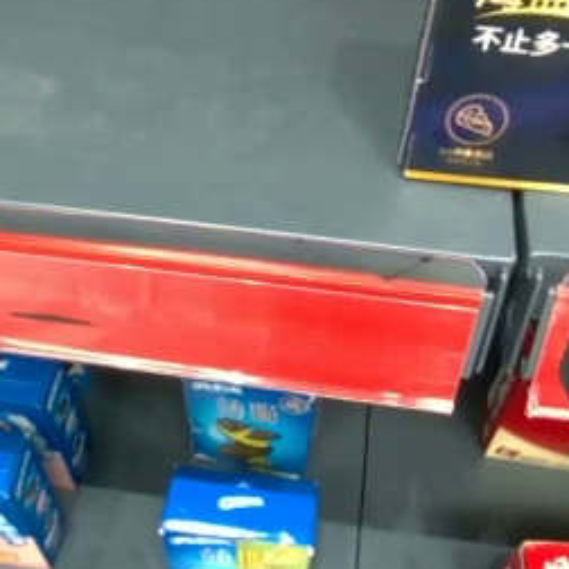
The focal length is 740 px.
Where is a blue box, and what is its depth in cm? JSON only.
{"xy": [238, 529], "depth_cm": 47.3}
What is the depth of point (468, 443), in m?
0.631
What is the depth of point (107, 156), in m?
0.236
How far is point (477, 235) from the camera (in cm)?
21.1
